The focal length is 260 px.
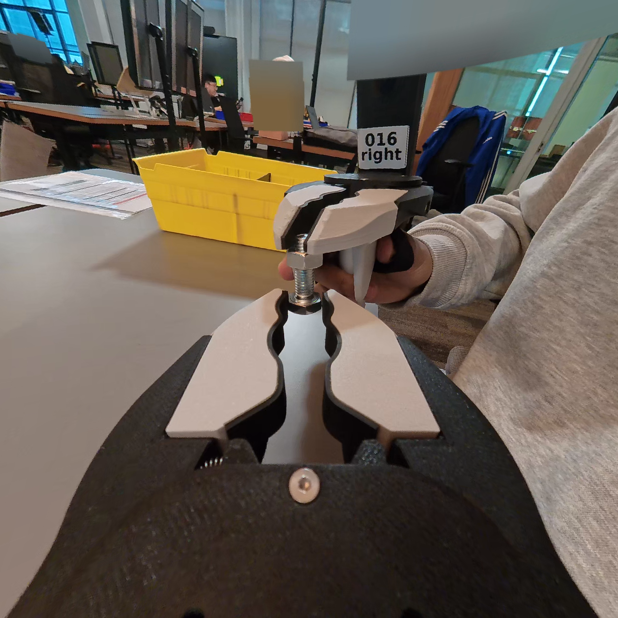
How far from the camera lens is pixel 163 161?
0.408m

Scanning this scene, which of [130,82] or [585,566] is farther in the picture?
[130,82]

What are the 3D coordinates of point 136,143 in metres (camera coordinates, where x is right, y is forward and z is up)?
(-3.231, 4.861, 3.098)

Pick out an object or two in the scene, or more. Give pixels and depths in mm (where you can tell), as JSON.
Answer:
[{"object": "silver threaded steel bolt", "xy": [303, 279], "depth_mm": 122}, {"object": "grey tabletop", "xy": [100, 317], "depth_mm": 251}, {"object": "silver hex nut", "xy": [303, 259], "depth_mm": 112}, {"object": "clear sleeve", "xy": [77, 194]}]

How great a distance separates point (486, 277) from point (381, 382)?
0.787 ft

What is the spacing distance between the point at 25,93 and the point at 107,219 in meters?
3.201

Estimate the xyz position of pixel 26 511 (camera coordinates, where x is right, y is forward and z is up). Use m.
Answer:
(-0.145, 0.133, -0.104)

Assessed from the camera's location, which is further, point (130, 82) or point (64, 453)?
point (130, 82)

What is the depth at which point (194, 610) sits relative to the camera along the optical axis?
0.037 m

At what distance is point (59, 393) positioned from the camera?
18.6 centimetres

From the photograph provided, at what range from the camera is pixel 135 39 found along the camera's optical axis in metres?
0.787

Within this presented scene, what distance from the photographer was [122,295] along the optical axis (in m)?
0.283

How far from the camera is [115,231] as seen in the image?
40.6cm

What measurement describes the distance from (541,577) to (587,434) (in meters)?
0.175

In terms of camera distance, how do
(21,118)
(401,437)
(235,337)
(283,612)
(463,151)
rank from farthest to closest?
(21,118) → (463,151) → (235,337) → (401,437) → (283,612)

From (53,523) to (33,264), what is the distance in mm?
311

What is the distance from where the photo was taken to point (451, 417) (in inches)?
2.61

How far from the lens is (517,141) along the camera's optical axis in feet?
12.471
